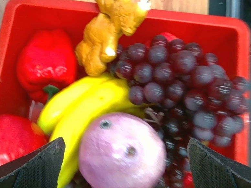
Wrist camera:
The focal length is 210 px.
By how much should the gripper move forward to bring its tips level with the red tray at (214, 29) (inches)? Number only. 6.5
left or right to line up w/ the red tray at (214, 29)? right
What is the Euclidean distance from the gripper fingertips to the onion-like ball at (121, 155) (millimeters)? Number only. 27
